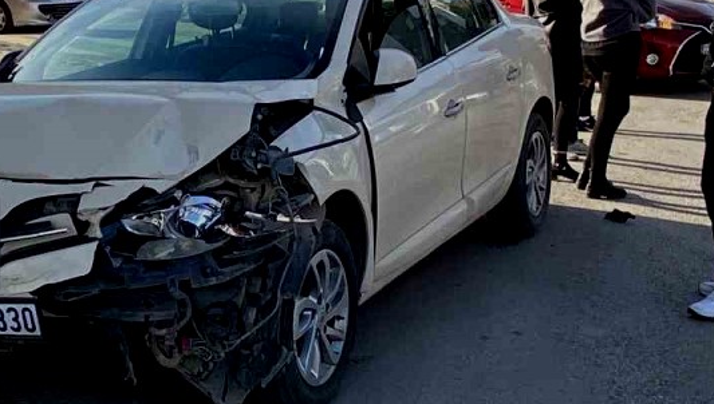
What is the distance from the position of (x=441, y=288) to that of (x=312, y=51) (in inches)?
64.8

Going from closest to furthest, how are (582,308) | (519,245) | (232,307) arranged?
(232,307) < (582,308) < (519,245)

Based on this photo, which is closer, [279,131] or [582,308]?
[279,131]

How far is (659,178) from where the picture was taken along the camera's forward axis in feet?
27.8

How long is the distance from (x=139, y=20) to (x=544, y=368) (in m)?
2.37

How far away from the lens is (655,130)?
409 inches

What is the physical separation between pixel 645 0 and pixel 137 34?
3734 millimetres

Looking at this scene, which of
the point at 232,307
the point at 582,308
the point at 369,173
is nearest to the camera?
the point at 232,307

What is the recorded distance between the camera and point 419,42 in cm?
544

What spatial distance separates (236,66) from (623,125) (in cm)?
643

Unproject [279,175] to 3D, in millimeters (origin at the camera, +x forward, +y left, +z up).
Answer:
(4002, 273, 91)

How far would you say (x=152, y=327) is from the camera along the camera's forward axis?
3659 millimetres

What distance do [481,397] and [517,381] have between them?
0.24 meters

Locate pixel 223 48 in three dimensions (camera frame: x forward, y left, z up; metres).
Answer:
(4.94, 0.58, 0.67)

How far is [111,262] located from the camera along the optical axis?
3.63 m

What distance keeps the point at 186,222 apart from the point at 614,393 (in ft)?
6.17

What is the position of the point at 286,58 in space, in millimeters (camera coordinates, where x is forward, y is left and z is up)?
(4771, 298, 601)

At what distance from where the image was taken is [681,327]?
537 cm

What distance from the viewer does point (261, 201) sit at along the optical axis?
3.96m

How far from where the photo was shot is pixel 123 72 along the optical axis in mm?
4893

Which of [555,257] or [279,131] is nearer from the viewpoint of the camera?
[279,131]

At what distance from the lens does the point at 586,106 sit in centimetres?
1011

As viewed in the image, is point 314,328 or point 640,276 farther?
point 640,276
